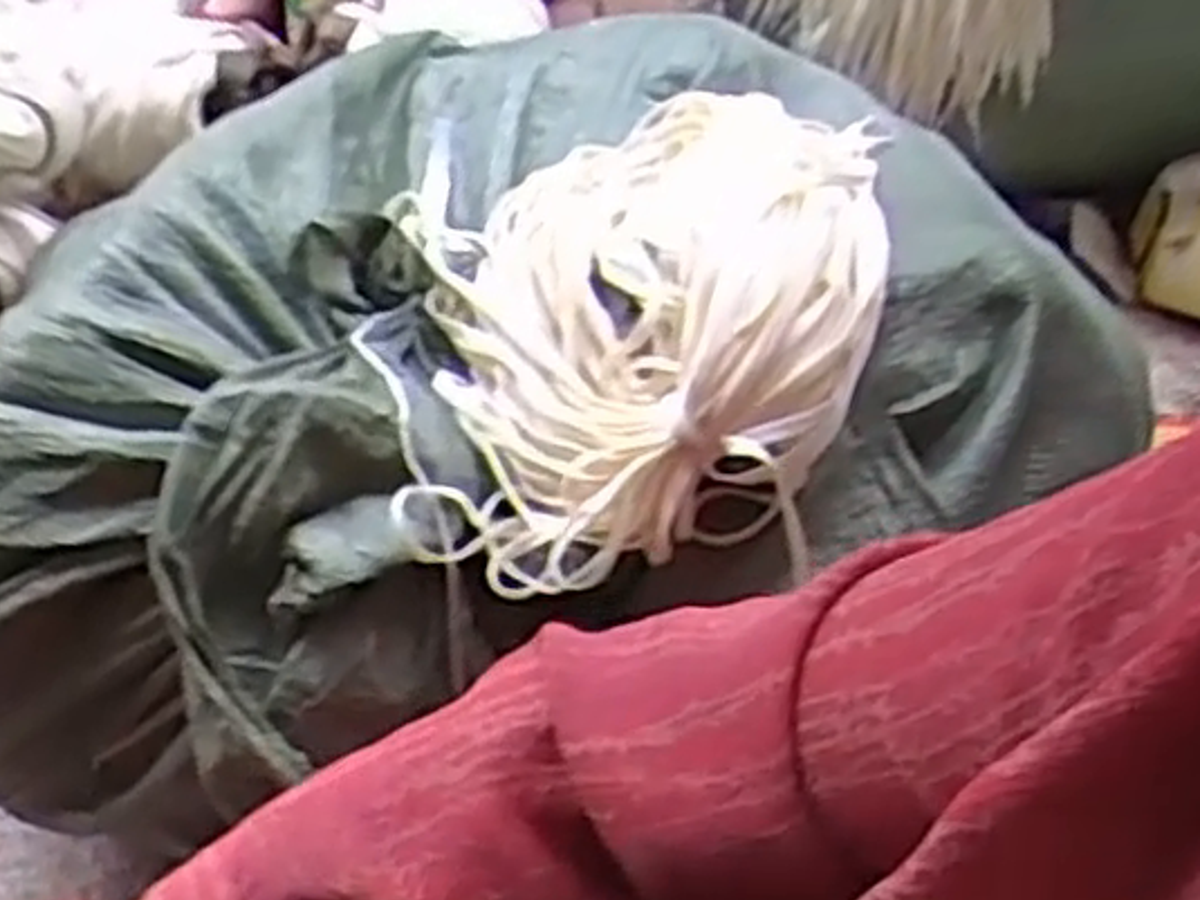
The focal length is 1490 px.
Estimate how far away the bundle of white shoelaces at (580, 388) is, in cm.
78.6
